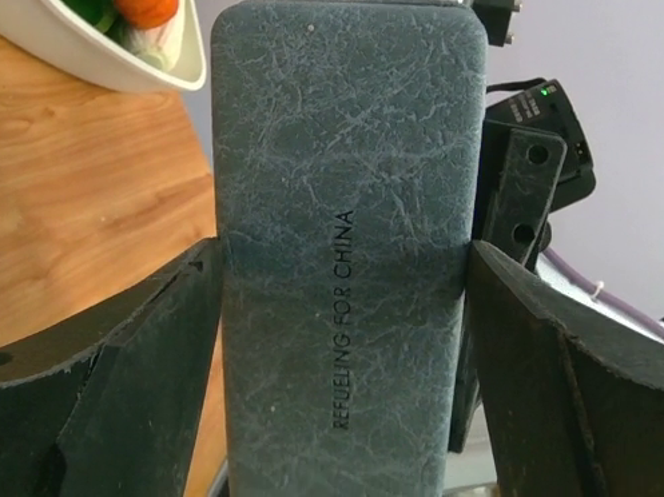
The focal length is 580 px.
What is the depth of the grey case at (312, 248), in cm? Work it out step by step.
Real size ≈ 5.9 cm
Endpoints: (223, 248), (466, 248)
Size in pixels = 466 - 223 = 243 px
Distance from the camera = focal length * real size / size in pixels = 580 * 5.9 / 243 = 14.1 cm
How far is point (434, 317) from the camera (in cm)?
14.2
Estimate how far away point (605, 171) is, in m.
0.751
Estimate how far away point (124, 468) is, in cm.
8.3
